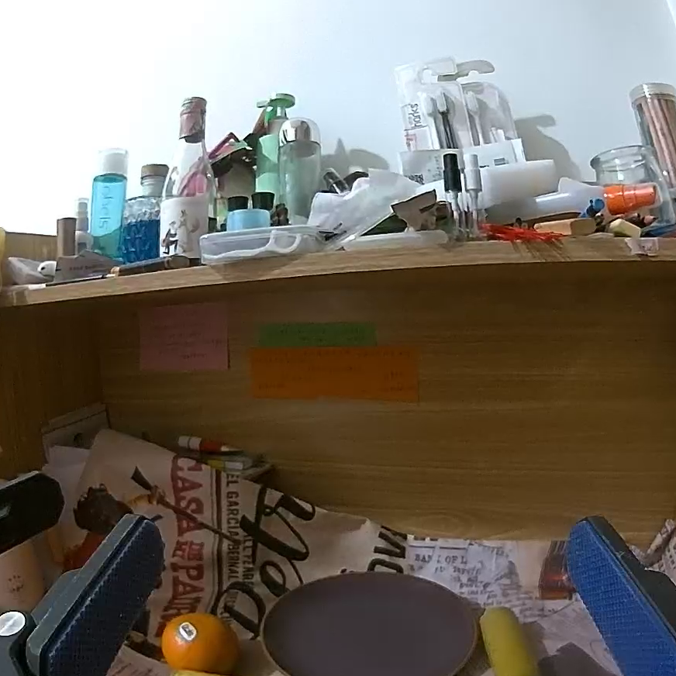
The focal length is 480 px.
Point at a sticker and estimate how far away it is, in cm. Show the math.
Position in the image: (284, 373)
Edges: (333, 398), (334, 346)
Span in the image = sqrt((334 - 333)^2 + (398 - 346)^2) = 52 px
Actual span: about 6.0 cm
Depth = focal length * actual span / span in the image = 480 * 6.0 / 52 = 55.4 cm
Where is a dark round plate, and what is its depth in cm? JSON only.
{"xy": [358, 635], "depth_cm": 40.9}
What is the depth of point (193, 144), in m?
0.383
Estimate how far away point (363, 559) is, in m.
0.529
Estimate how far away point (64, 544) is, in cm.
48.3
